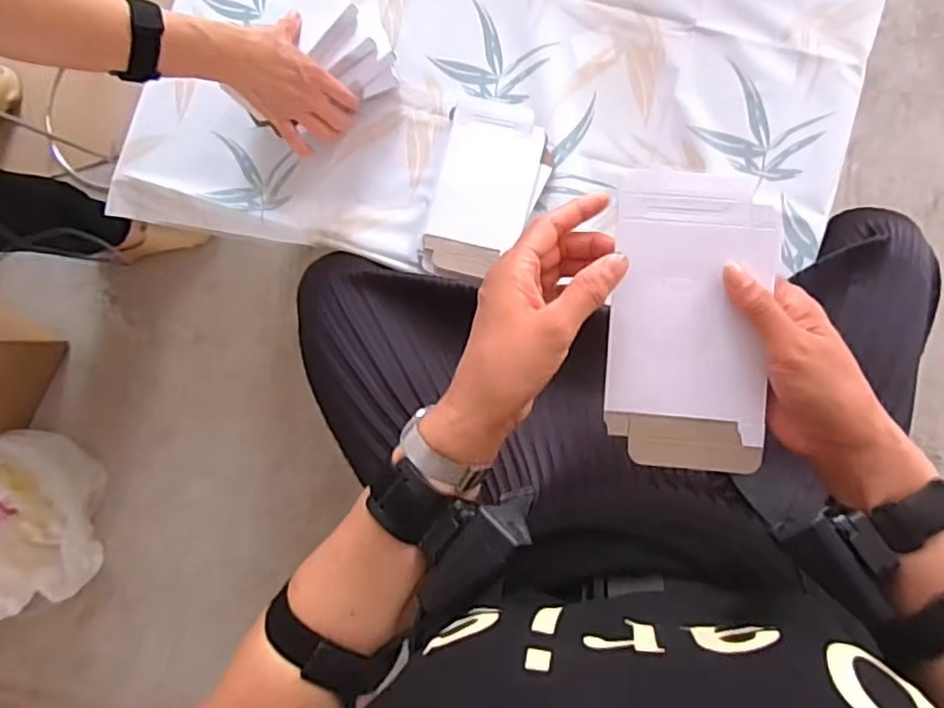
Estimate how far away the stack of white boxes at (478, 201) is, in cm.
68.8
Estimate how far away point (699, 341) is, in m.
0.404
